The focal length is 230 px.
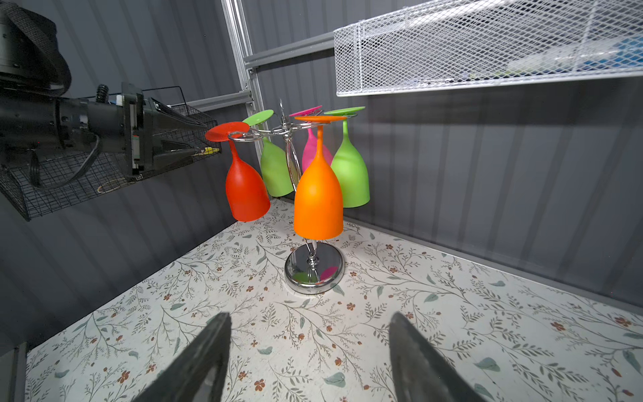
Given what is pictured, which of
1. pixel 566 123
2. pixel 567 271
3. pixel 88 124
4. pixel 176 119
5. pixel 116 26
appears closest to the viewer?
pixel 88 124

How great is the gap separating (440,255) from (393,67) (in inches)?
15.78

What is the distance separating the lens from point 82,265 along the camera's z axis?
0.551 m

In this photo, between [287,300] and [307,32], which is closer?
[287,300]

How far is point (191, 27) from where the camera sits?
0.631m

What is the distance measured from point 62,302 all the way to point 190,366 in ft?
2.468

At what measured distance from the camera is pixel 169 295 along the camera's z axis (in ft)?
1.805

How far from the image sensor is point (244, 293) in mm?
523

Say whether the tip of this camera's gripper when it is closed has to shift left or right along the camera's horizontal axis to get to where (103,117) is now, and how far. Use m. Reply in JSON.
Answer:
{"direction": "left", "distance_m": 0.237}

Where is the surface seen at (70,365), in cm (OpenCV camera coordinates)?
(-46.3, 30.7, 43.4)

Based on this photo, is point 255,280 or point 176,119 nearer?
point 176,119

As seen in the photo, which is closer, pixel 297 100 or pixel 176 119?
pixel 176 119

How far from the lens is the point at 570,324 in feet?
1.187

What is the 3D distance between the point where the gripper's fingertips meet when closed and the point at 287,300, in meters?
0.428

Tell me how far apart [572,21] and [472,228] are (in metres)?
0.371

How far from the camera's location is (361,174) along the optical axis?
1.368 feet

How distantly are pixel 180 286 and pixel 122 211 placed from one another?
9.53 inches

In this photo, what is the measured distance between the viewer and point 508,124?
399 millimetres

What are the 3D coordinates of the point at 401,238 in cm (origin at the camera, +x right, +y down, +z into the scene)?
(24.4, 10.5, 59.7)

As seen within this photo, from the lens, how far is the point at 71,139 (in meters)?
0.246

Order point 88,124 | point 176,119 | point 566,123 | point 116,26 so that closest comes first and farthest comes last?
point 88,124
point 176,119
point 566,123
point 116,26

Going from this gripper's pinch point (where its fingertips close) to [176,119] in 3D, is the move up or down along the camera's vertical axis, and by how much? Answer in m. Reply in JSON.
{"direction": "up", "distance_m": 0.146}

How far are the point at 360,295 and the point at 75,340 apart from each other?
61.4 centimetres

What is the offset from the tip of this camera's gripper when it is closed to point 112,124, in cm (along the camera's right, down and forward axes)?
(-23.1, -12.9, 17.0)

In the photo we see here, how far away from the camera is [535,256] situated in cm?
45.6

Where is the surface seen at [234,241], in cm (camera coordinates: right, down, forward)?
(-23.5, 13.2, 70.2)

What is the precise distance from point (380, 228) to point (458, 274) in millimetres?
219
